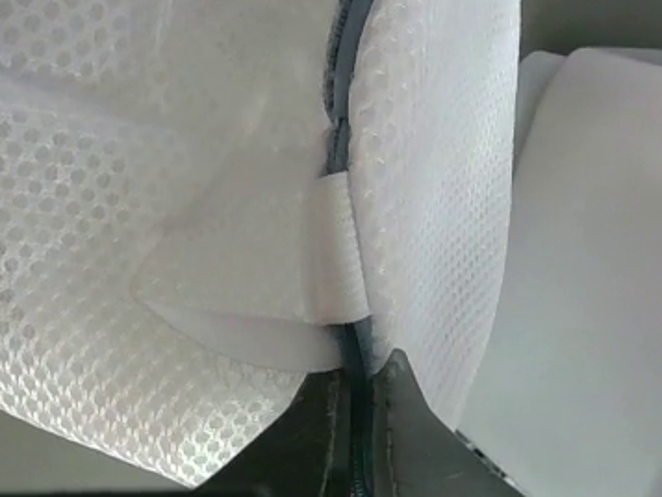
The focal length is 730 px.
Q1. If I'm looking through this camera, how far away is the laundry bag at 89,140? Roughly is fine. Tell me briefly.
A1. Roughly 14 centimeters from the viewpoint.

Q2. Which is farther out, the surface at 190,345 or the surface at 305,416? Tell me briefly.
A2. The surface at 190,345, I'd say.

Q3. Could you estimate how far the surface at 277,442 is from the camera? Roughly is fine. Tell me briefly.
A3. 9 centimeters or so.

Q4. Is the surface at 503,102 or the surface at 50,69 the nearer one? Tell me briefly.
A4. Closer: the surface at 50,69

Q5. Give me the depth of the surface at 58,186. Roughly is fine. Answer in a sentence.
A5. The camera is 14 centimeters from the surface at 58,186.

Q6. Under 6 centimeters from the camera, the surface at 440,2? Answer yes or no.
A6. No

Q7. What is the Euclidean distance between the surface at 305,416 and the laundry bag at 89,140? Roughly is fine. Answer in a sentence.
A7. I'd say 7 centimeters.

